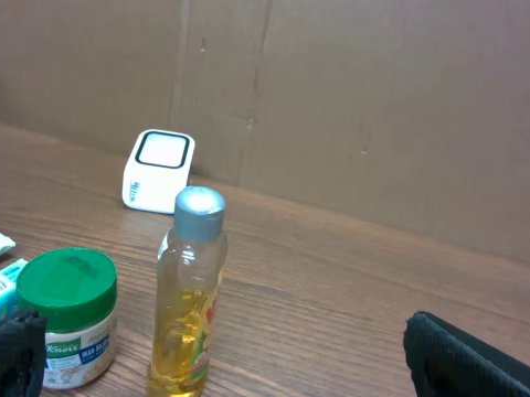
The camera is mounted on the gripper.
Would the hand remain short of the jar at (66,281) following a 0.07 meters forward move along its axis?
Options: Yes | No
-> Yes
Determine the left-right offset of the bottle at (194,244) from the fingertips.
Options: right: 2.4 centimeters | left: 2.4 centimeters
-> left: 2.4 centimeters
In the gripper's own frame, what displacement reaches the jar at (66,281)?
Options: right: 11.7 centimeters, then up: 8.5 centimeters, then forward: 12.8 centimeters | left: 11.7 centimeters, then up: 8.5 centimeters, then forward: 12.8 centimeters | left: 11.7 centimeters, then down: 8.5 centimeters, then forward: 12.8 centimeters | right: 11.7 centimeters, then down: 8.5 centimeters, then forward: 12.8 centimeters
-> left: 11.7 centimeters, then down: 8.5 centimeters, then forward: 12.8 centimeters
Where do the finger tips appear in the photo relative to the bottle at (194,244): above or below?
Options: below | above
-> below
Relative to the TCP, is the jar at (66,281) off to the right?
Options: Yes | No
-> No
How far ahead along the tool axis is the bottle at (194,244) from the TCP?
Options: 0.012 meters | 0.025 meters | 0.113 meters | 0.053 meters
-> 0.113 meters
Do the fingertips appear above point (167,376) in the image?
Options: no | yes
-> yes
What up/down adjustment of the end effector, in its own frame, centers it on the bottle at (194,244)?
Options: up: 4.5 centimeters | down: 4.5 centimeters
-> down: 4.5 centimeters
